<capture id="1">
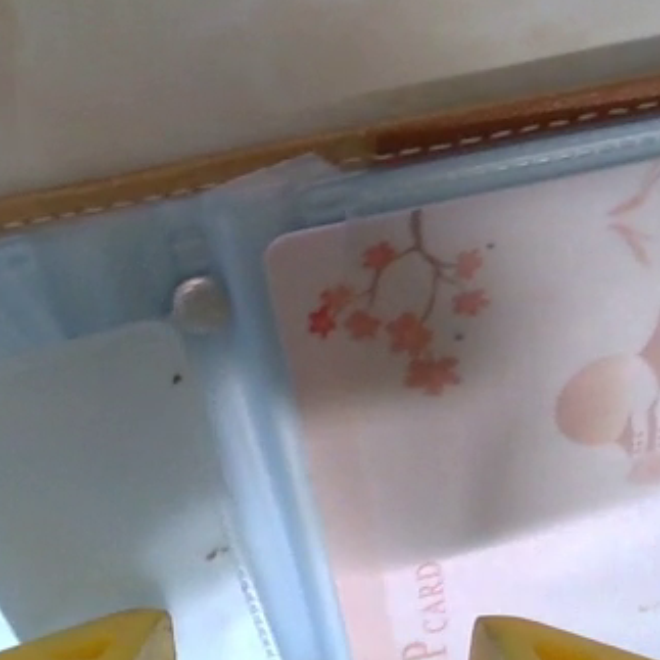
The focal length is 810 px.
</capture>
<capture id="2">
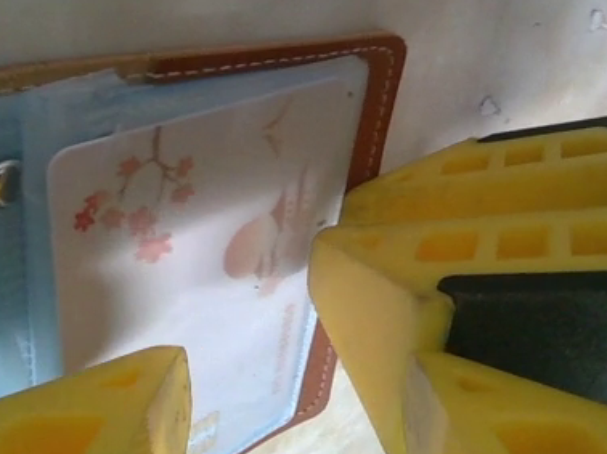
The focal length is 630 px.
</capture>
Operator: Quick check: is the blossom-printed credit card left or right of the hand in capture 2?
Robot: left
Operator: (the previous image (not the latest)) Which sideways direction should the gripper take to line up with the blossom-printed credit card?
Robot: right
